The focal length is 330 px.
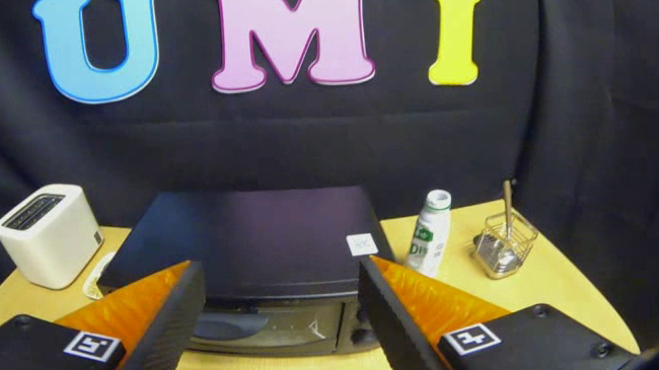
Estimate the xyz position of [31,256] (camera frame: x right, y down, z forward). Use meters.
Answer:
(-0.486, 0.175, 0.384)

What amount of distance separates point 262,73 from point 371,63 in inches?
10.28

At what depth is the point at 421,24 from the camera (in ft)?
2.33

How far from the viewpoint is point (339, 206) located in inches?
17.77

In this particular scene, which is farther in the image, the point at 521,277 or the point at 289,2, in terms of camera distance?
the point at 289,2

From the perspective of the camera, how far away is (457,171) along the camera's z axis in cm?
94.3

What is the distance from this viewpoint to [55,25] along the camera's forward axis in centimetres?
49.8

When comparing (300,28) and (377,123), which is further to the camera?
(377,123)

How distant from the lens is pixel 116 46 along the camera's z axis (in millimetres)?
577

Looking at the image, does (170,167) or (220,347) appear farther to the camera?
(170,167)

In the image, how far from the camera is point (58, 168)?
0.66 metres

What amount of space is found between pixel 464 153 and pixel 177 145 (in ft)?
2.56

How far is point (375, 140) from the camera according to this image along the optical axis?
833mm

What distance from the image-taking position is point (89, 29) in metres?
0.54

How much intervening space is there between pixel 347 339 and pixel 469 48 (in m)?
0.82

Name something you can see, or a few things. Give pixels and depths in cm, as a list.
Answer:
- black box-shaped toaster oven (259, 243): 37.7 cm
- green label (427, 234): 48.2 cm
- utensil (504, 246): 54.8 cm
- white rounded toaster (50, 234): 41.9 cm

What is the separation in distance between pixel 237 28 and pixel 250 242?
54.0cm

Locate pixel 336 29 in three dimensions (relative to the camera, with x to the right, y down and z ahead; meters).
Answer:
(0.024, -0.398, 0.677)
